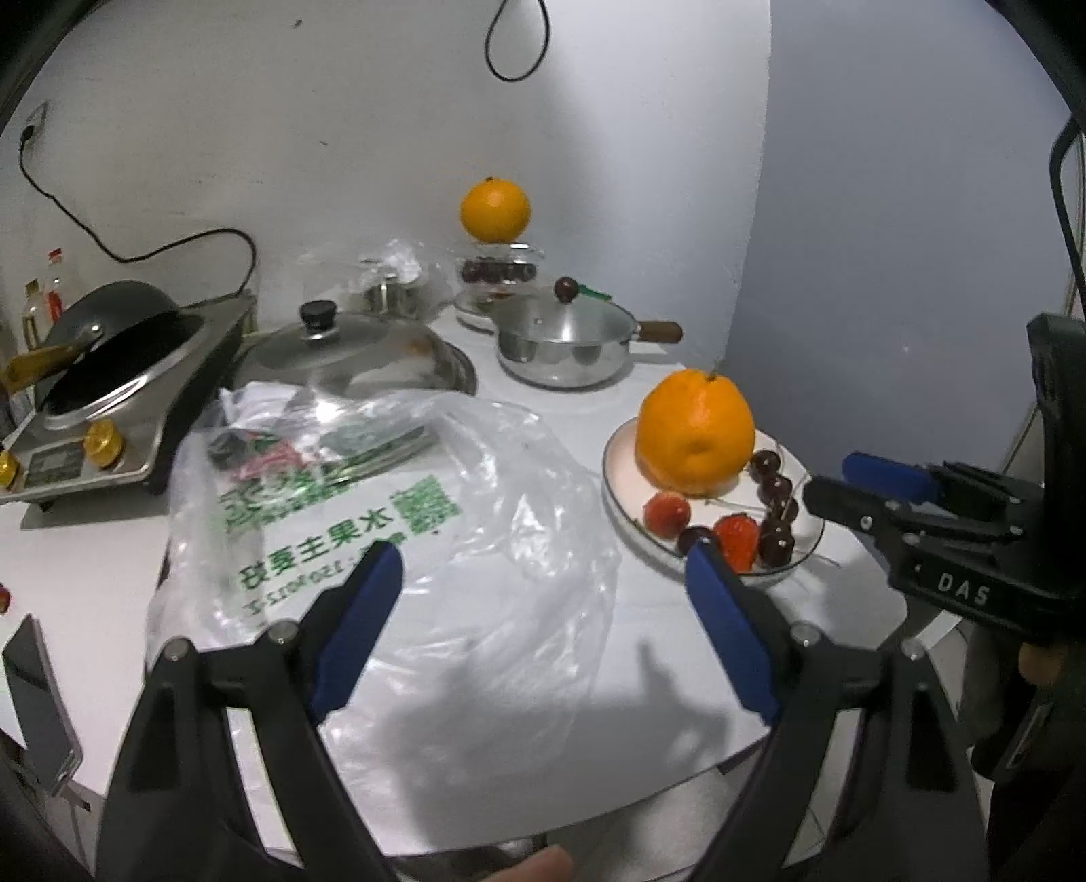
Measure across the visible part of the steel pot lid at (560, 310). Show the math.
True span ≈ 16.7 cm
Edges: (492, 305), (633, 316)
Span in the image = √((633 − 492)² + (316 − 305)²) = 141 px
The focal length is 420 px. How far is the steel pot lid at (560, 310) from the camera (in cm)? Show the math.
Distance = focal length × true span ÷ span in the image = 420 × 16.7 ÷ 141 = 49.7 cm
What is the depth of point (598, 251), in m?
0.696
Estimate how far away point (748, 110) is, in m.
0.569
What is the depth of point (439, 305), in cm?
64.9
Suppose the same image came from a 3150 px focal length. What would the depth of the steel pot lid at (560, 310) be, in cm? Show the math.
Distance = focal length × true span ÷ span in the image = 3150 × 16.7 ÷ 141 = 373.1 cm
